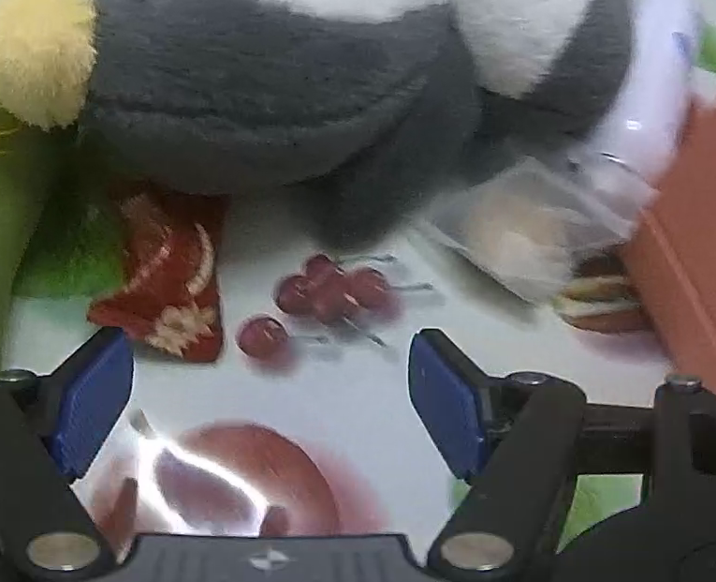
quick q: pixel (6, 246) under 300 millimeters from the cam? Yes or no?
yes
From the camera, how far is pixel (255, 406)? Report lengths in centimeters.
25
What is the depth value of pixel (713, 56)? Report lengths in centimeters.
49
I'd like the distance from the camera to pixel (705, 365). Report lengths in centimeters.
30
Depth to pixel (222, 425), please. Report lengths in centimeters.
24
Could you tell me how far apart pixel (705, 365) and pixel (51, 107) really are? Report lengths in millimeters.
291
